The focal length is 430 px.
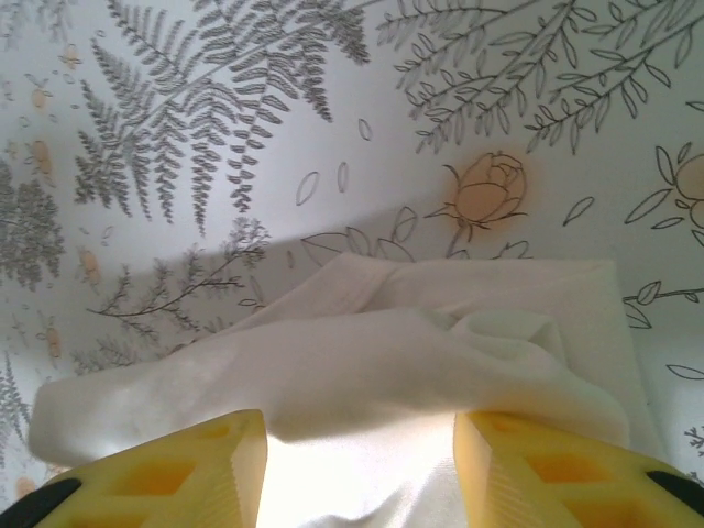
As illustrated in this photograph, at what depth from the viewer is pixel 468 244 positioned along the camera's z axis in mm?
115

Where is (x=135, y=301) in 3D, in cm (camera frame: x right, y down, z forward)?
(-9.7, 1.7, 18.8)

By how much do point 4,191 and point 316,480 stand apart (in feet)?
0.738

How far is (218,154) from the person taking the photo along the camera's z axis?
152 mm

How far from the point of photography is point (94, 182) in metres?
0.188

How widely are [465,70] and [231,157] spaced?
0.083 metres

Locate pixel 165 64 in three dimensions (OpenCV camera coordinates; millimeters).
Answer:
(-70, -73, 157)

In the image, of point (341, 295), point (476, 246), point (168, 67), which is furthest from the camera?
point (168, 67)

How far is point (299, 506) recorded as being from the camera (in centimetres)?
14.3

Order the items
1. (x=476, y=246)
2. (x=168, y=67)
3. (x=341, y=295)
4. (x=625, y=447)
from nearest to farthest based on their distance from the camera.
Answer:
(x=625, y=447) < (x=476, y=246) < (x=341, y=295) < (x=168, y=67)

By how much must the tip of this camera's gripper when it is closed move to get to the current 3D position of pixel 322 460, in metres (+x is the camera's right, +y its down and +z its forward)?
(-0.011, 0.025, 0.038)

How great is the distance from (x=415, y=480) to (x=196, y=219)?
0.383 ft

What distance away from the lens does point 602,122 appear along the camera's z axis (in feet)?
0.315

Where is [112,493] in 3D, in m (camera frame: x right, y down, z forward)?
(-0.035, 0.033, 0.061)

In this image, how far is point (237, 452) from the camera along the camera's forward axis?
7.3 centimetres

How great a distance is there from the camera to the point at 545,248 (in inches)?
4.16

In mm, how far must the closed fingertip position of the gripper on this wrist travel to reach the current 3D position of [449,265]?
49

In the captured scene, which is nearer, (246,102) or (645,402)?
(645,402)

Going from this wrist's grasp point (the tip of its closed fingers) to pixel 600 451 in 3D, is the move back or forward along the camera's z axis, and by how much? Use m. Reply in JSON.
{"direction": "back", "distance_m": 0.024}

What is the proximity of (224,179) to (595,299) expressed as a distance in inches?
4.76

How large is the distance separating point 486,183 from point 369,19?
0.056 m

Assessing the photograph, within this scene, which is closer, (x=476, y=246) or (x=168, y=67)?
(x=476, y=246)

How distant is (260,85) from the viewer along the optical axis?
138 millimetres

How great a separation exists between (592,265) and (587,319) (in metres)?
0.013

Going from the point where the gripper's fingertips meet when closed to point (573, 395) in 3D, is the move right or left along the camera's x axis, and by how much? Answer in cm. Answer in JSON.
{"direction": "right", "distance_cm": 4.5}

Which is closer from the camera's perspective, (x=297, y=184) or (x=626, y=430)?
(x=626, y=430)

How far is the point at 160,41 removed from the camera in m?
0.156
